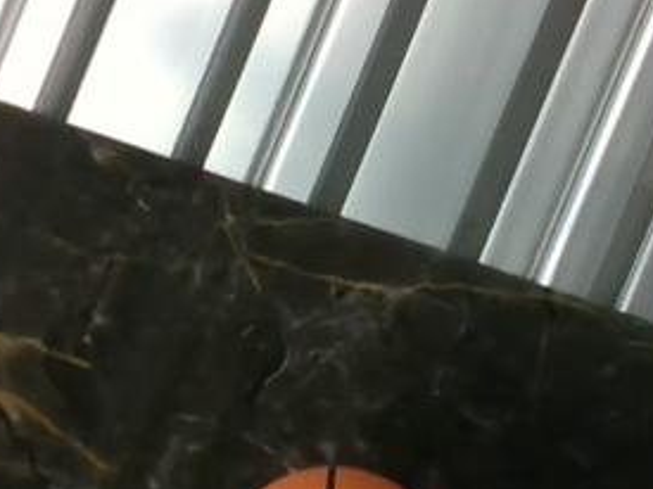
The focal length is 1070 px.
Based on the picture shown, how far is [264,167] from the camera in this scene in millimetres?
295

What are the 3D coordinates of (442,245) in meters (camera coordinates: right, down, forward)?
(0.032, 0.000, 0.293)

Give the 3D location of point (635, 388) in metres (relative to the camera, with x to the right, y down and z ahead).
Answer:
(0.083, 0.039, 0.286)

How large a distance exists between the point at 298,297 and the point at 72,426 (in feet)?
0.233

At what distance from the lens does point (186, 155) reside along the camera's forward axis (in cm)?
29.7

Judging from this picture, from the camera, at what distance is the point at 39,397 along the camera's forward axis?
0.969ft

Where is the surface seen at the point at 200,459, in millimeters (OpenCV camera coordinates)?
(-34, 59, 293)

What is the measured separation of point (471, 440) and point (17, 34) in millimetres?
167

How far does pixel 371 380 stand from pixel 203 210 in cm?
6.6

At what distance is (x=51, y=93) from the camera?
0.299 metres

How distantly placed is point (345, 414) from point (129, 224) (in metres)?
0.079

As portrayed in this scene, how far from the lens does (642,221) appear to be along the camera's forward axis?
29.0cm

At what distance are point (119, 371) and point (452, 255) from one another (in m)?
0.096

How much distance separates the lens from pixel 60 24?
0.982 ft

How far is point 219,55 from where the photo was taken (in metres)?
0.297

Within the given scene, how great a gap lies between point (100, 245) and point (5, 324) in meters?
0.034

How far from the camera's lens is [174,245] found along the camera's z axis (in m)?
0.295

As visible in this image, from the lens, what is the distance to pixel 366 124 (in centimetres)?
29.4
